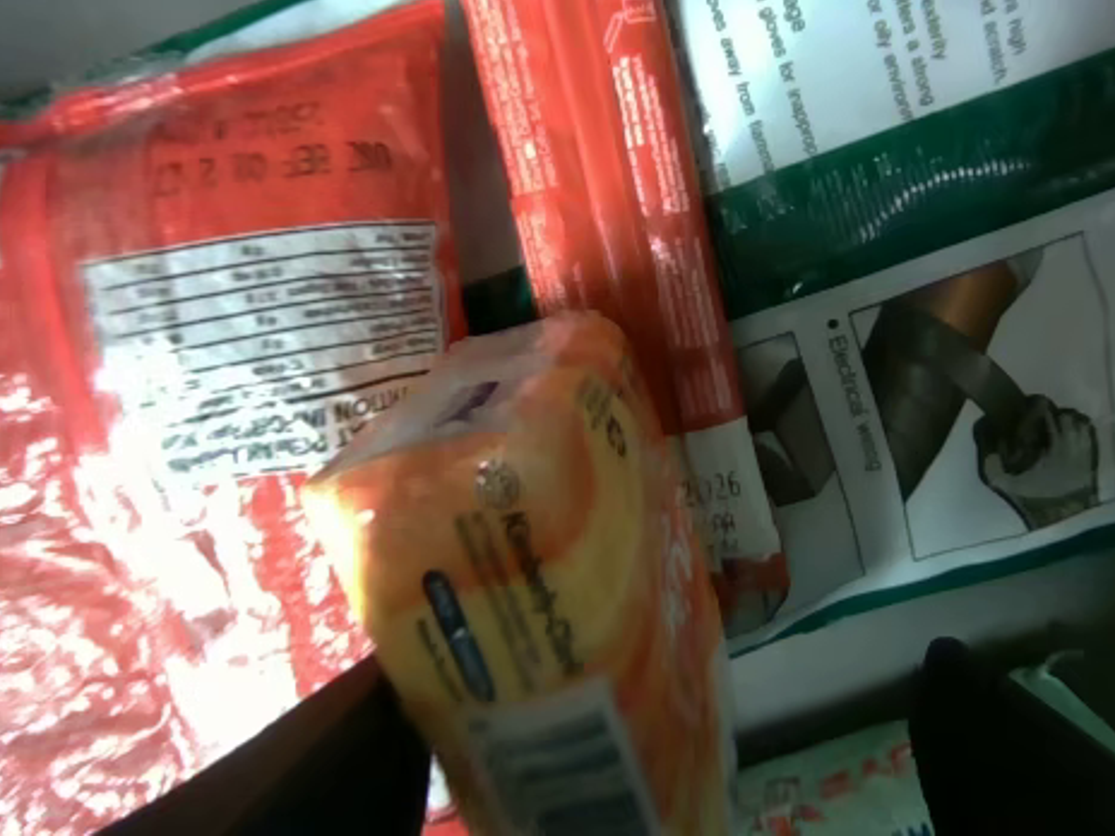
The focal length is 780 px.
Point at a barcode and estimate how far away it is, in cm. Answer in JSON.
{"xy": [556, 753], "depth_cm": 7.4}
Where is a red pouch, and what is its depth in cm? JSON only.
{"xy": [193, 306], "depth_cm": 9.7}
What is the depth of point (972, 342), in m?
0.124
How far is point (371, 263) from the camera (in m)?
0.102
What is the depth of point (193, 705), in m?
0.108
